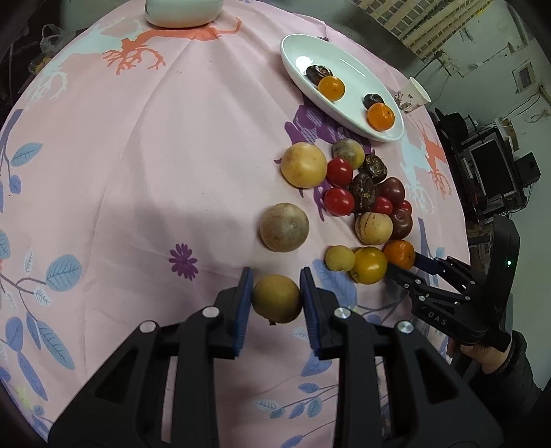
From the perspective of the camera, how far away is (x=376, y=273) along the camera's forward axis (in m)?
0.183

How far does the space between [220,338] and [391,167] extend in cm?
33.5

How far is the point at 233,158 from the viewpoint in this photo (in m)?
0.187

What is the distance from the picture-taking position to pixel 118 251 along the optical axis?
12.5cm

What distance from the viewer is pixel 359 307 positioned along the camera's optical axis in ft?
0.657

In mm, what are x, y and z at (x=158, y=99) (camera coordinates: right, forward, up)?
(-119, 167, 123)

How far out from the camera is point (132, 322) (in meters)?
0.115

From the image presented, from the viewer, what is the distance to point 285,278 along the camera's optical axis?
11.3 cm

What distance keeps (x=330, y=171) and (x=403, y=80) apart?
0.593m

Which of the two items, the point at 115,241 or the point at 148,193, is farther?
the point at 148,193

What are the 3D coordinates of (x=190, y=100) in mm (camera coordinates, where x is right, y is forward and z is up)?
(-88, 182, 123)

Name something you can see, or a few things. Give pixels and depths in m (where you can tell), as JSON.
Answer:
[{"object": "brick wall", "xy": [413, 20]}, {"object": "pink tablecloth", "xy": [137, 172], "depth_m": 0.145}, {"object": "pale wall", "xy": [499, 90]}, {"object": "dark monitor", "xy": [488, 165]}]

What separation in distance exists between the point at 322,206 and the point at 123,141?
204mm

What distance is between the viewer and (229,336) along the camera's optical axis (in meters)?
0.067

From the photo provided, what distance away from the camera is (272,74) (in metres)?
0.245

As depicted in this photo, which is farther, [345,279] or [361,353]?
[345,279]

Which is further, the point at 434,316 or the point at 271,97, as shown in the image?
the point at 271,97

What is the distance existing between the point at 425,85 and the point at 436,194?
109.0 cm
